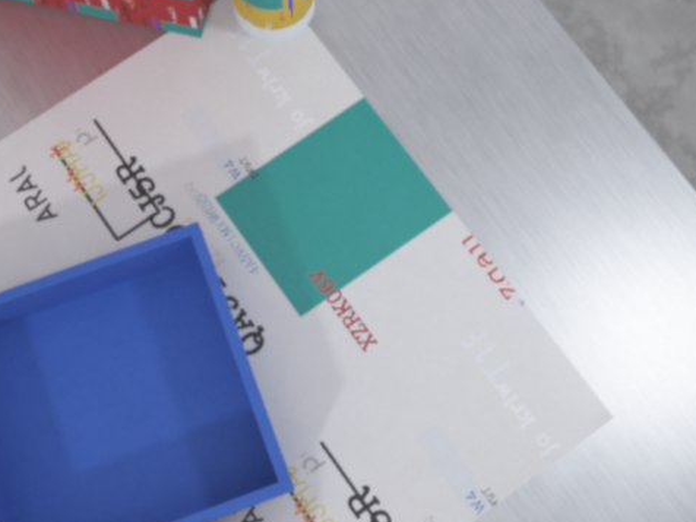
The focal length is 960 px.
[INFO] the tray @ (104, 408) depth value: 536 mm
[INFO] the spot at pixel (247, 505) camera range: 486 mm
[INFO] estimated depth of the spot at pixel (581, 337): 564 mm
[INFO] the spot at pixel (145, 481) distance from viewpoint: 527 mm
[INFO] sensor-to-spot at pixel (12, 332) distance: 544 mm
[INFO] the spot at pixel (127, 401) z-depth: 537 mm
[INFO] distance from camera to the spot at pixel (673, 241): 580 mm
